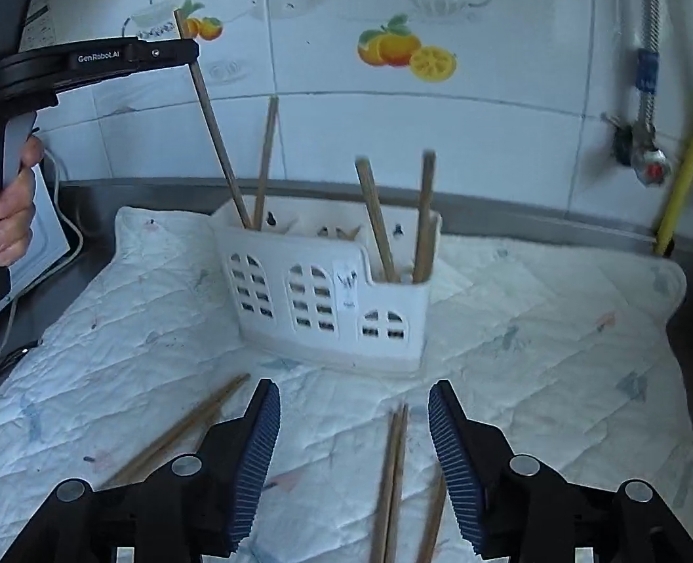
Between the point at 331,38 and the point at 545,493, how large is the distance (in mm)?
423

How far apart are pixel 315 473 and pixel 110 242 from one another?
575mm

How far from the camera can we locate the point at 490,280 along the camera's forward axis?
427 mm

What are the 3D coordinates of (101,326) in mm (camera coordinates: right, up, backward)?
(-314, -56, -449)

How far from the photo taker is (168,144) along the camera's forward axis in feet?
1.662

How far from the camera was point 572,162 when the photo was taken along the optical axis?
358 millimetres

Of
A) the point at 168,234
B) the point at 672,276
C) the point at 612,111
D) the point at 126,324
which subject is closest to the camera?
the point at 612,111

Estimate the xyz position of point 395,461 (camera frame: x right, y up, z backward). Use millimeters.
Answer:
(39, -142, -296)

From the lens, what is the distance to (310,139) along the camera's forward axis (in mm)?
442

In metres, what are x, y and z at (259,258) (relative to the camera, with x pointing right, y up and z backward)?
(-0.073, 0.019, -0.335)

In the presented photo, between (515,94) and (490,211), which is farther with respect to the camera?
(490,211)

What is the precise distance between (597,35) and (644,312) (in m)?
0.311

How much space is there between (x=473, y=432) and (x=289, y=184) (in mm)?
427

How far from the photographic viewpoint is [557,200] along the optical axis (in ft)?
1.274

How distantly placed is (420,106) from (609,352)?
329 millimetres

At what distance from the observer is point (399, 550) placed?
237 millimetres

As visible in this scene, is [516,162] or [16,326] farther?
[16,326]

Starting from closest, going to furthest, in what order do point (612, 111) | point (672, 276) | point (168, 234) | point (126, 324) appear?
point (612, 111)
point (672, 276)
point (126, 324)
point (168, 234)

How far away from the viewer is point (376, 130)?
1.357 feet

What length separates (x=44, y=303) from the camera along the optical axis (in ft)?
1.688

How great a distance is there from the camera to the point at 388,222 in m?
0.348

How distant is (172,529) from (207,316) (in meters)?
0.419

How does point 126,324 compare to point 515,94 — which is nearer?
point 515,94
